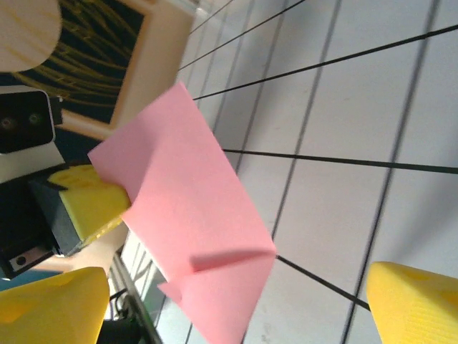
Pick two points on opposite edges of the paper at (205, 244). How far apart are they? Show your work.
Physical span ~ 14.3 cm
Opposite edges: (134, 119), (248, 320)
Span in pixels = sqrt((248 - 134)**2 + (320 - 119)**2) = 231 px
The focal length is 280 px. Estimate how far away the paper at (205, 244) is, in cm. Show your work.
Distance from the camera = focal length * physical span / span in pixels = 280 * 14.3 / 231 = 17.3 cm
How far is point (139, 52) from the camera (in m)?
0.743
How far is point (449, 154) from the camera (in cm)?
17.5
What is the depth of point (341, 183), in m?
0.235
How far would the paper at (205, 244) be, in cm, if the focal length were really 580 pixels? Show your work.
Distance from the camera = focal length * physical span / span in pixels = 580 * 14.3 / 231 = 35.9 cm
